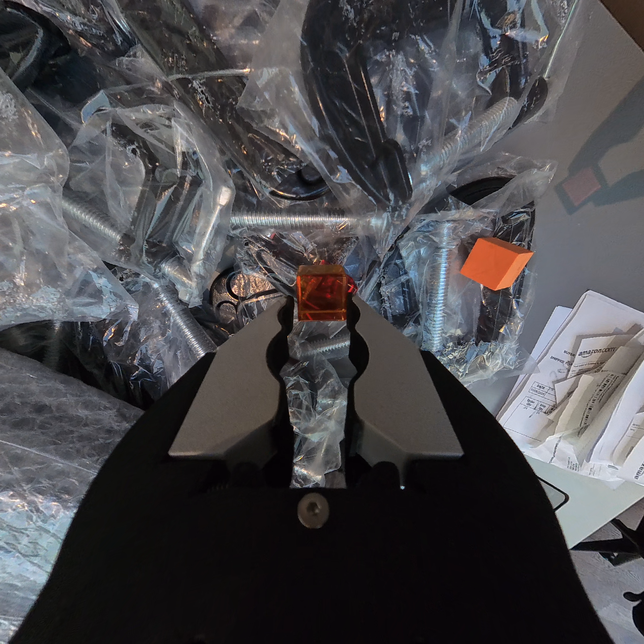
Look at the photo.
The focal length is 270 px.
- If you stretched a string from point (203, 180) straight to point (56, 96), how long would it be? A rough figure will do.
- 3 in
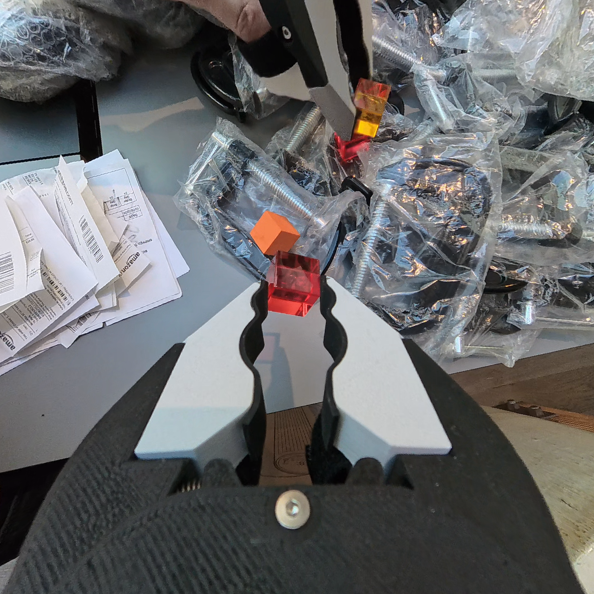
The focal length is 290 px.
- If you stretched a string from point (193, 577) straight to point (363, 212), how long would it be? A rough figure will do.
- 9 in
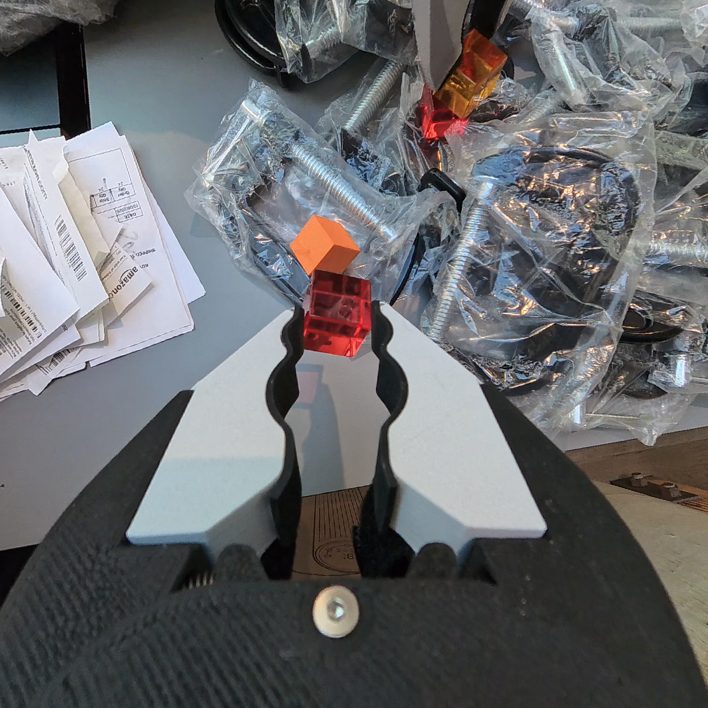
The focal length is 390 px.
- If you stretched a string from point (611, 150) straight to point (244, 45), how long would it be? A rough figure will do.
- 9 in
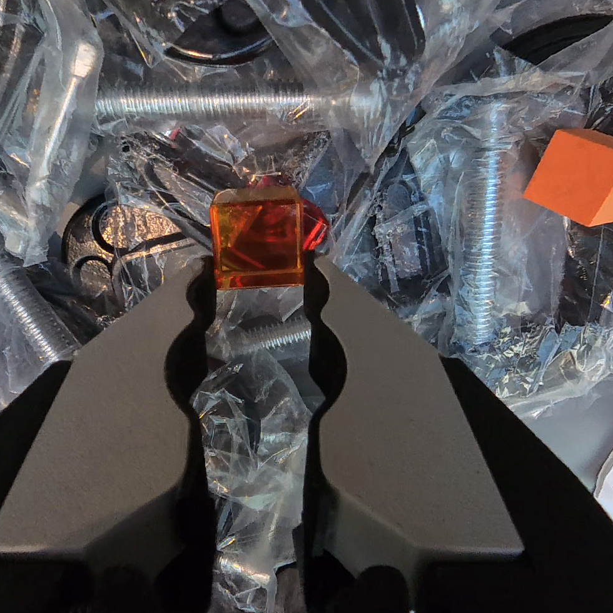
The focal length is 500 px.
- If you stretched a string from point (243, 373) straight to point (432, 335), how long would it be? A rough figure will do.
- 3 in
